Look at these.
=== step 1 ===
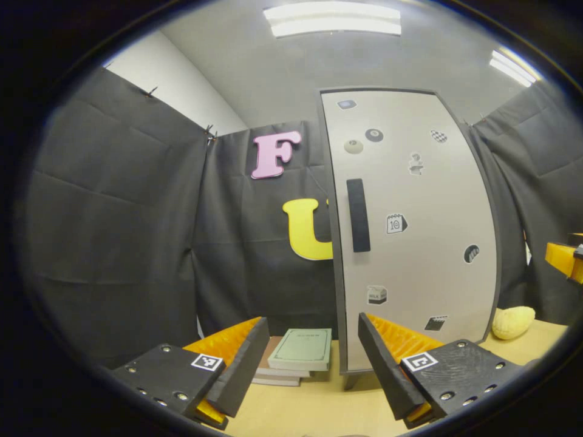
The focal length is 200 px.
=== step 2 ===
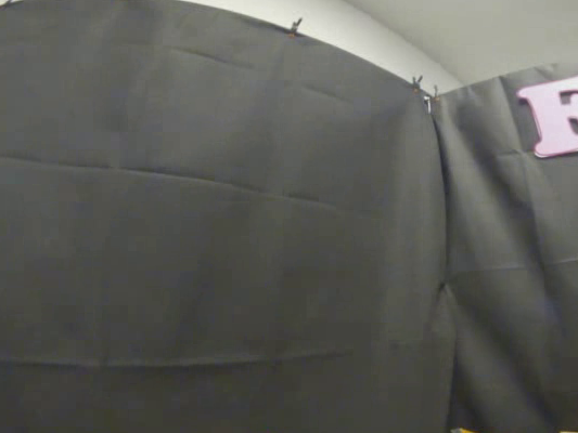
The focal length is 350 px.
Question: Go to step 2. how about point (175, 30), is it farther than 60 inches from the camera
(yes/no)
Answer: no

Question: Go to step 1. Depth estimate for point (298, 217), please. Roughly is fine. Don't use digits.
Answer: thirty-six inches

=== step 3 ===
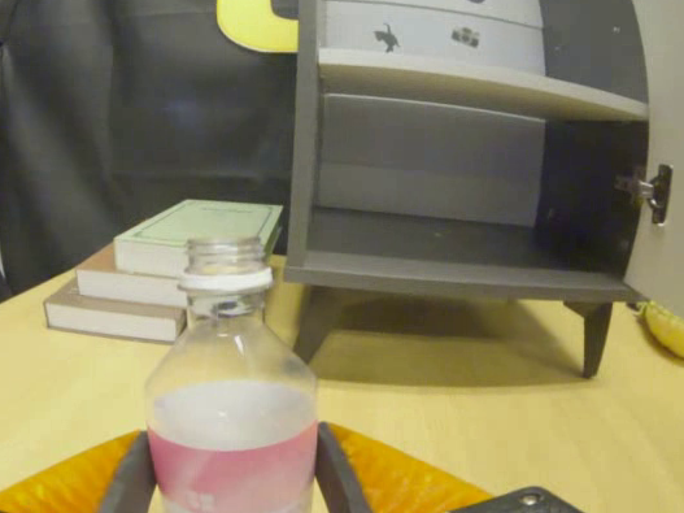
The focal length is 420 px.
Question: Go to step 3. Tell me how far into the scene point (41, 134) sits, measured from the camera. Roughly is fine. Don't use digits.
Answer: twenty-nine inches

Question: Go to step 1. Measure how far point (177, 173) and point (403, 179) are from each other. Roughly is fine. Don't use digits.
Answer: forty-two inches

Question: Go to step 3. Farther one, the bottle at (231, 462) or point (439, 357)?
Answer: point (439, 357)

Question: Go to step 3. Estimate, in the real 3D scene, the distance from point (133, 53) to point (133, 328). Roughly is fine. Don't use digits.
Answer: twenty-eight inches

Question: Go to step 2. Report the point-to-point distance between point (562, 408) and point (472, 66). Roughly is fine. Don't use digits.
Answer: one hundred twelve inches

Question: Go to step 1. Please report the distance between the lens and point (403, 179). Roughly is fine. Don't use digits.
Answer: fourteen inches

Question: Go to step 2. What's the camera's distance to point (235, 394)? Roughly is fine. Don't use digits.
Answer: twenty-two inches

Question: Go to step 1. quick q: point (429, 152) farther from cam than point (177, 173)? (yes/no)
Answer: no

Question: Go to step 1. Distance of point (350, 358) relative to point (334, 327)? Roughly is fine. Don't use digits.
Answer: twenty-one inches

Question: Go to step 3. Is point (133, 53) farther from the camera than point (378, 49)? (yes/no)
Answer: yes

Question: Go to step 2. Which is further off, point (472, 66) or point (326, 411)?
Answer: point (472, 66)

